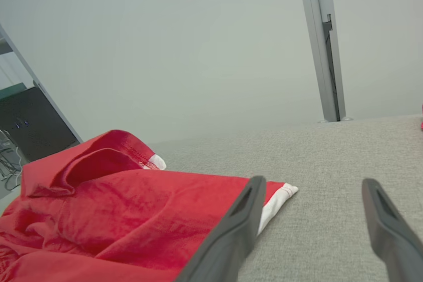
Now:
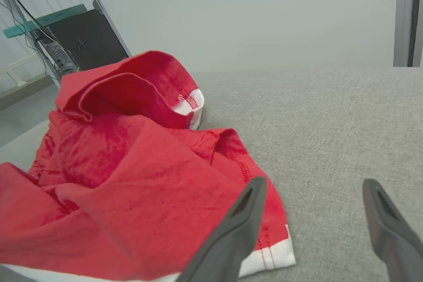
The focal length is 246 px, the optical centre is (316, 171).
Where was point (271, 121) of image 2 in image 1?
hidden
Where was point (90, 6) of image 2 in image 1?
[30, 84]
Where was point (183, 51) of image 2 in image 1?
[129, 122]
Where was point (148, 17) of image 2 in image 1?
[90, 95]
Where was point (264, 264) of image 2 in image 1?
out of view
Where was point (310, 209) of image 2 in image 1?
hidden
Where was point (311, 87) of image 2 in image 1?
[240, 152]
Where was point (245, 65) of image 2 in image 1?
[191, 129]
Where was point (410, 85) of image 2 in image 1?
[320, 141]
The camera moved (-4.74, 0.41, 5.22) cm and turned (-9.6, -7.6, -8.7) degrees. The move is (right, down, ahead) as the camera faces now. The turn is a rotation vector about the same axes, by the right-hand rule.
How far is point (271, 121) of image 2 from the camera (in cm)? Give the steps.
In image 1: hidden, so can't triangulate
Estimated depth ≈ 25.6 cm
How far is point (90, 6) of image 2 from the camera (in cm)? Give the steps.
In image 1: (30, 84)
Lens distortion: too large to triangulate
Estimated depth ≈ 163.2 cm
